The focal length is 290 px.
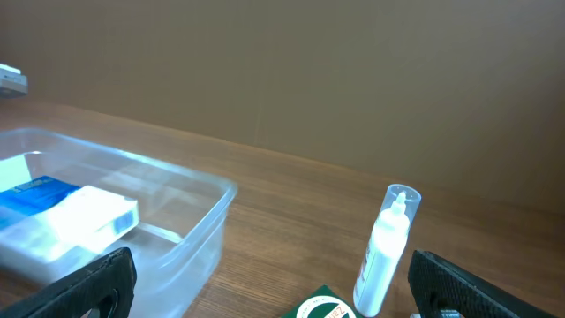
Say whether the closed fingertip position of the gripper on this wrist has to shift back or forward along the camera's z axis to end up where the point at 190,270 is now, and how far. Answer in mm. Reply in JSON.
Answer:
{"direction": "forward", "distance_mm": 182}

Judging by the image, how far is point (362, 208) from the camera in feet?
1.60

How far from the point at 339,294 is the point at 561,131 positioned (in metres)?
0.50

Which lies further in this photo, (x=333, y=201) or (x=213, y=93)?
(x=213, y=93)

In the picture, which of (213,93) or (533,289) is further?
(213,93)

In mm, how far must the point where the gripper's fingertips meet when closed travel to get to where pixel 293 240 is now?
307

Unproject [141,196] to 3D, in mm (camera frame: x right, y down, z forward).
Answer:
(-177, 49, 365)

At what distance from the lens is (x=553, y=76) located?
46.6cm

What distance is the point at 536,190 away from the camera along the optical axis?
542 millimetres

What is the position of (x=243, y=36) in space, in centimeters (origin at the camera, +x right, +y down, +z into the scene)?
(-7.3, -24.2, 56.9)

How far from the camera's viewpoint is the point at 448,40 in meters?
0.48

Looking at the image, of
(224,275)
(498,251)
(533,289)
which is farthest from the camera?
(498,251)

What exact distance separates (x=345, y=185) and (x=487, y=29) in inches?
13.77

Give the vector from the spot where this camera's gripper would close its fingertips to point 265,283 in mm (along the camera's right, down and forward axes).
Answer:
(-16, 106, 224)

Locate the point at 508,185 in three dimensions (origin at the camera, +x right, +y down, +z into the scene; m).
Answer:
(0.445, 0.053, 0.552)

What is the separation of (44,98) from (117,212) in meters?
0.67

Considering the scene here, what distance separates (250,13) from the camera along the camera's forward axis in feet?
1.80

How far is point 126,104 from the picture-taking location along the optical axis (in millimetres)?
708

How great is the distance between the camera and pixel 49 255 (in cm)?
26.9

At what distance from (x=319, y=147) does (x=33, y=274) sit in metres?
0.49

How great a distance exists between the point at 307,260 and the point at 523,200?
1.593ft

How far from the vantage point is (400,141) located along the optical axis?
57.2 centimetres

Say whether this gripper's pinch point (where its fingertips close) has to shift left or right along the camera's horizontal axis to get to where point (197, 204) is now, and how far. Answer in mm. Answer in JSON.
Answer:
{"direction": "left", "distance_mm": 95}

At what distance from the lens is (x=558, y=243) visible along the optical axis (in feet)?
1.53

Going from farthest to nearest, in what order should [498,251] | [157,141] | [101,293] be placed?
[157,141] > [498,251] > [101,293]

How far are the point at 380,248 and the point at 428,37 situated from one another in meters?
0.40

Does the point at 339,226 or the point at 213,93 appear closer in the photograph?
the point at 339,226
